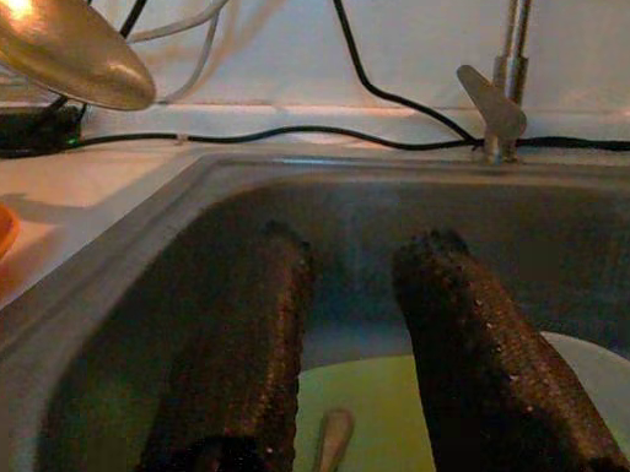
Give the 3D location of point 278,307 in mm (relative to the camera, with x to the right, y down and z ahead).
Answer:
(-5, 10, 71)

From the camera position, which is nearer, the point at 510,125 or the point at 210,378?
the point at 210,378

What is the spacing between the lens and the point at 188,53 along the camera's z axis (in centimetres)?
47.6

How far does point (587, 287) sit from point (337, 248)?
22.0 centimetres

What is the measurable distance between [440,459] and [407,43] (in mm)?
445

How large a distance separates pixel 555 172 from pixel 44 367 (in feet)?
1.31

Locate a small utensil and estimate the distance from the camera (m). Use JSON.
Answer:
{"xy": [323, 449], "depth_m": 0.307}

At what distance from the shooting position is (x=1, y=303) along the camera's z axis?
208 mm

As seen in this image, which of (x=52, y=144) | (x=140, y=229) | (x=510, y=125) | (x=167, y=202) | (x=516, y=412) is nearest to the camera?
(x=516, y=412)

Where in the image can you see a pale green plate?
(372,417)

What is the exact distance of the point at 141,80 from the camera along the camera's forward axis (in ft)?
0.59

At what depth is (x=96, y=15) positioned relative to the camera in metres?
0.17

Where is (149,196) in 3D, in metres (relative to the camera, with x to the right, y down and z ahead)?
(-0.118, -0.028, 0.354)

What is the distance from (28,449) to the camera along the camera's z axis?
139mm

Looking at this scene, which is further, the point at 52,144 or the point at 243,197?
the point at 52,144

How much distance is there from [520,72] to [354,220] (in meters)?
0.19

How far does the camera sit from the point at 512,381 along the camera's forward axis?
62 mm

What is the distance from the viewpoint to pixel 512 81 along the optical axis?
1.361ft

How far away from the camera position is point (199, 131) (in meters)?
0.49
